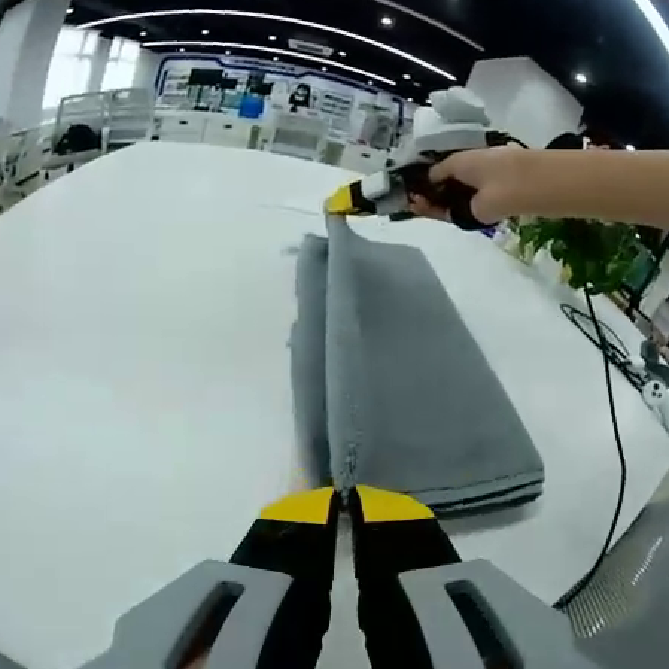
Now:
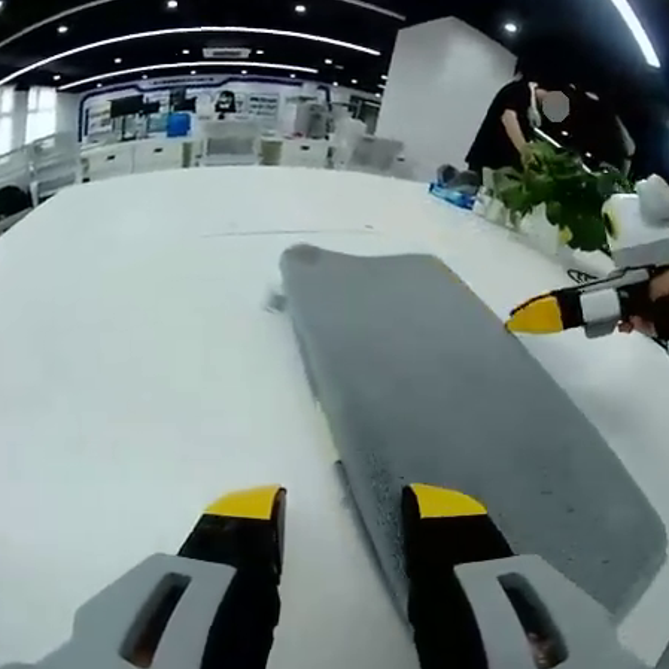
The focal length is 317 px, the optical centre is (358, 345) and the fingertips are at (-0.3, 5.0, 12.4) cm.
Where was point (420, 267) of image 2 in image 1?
[408, 257]
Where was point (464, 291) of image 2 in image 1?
[435, 282]
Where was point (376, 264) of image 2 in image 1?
[376, 249]
